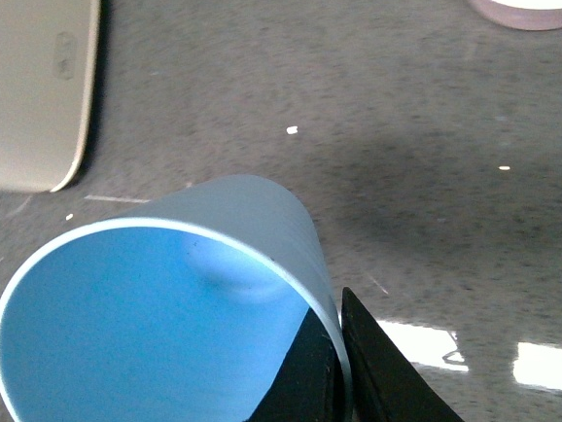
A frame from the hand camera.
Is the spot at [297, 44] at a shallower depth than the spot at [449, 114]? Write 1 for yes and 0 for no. 0
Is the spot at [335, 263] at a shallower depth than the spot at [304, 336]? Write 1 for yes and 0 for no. 0
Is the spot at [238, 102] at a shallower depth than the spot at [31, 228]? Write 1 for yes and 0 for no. 1
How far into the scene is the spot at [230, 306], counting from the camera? 17.2 cm
